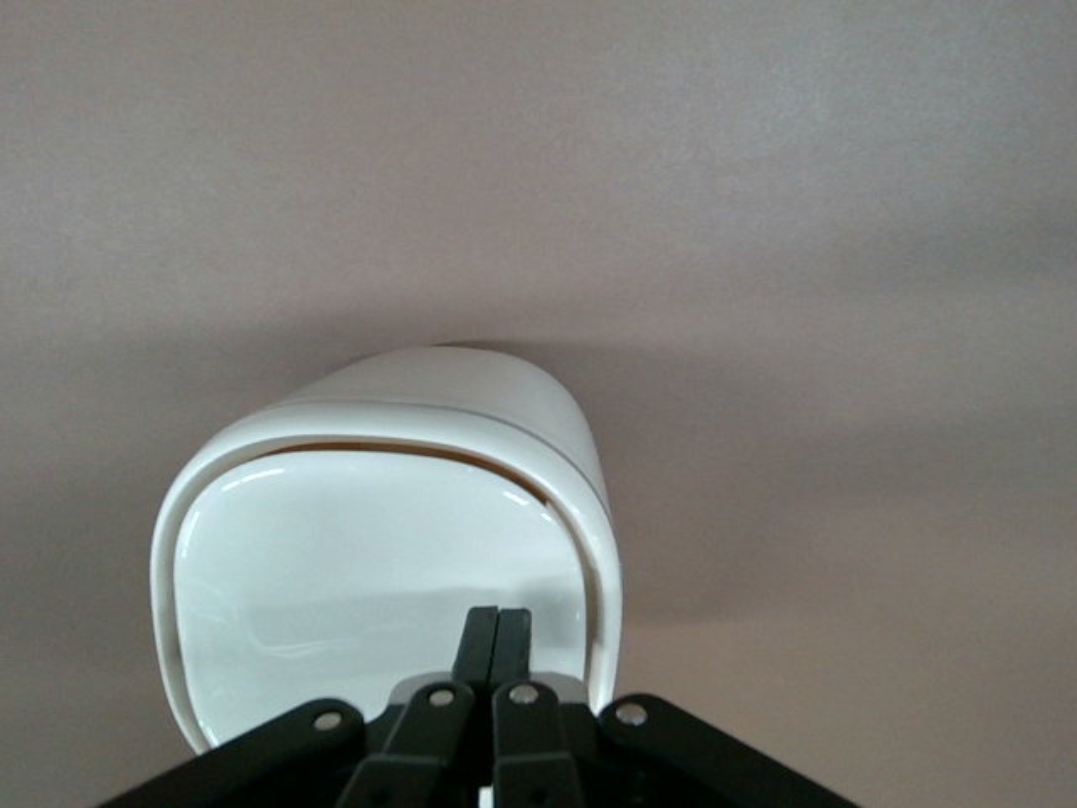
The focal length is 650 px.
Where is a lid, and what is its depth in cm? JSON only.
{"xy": [330, 571], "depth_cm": 16.6}
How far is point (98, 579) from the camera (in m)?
0.329
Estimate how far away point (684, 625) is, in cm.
32.1
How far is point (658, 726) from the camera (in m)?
0.098
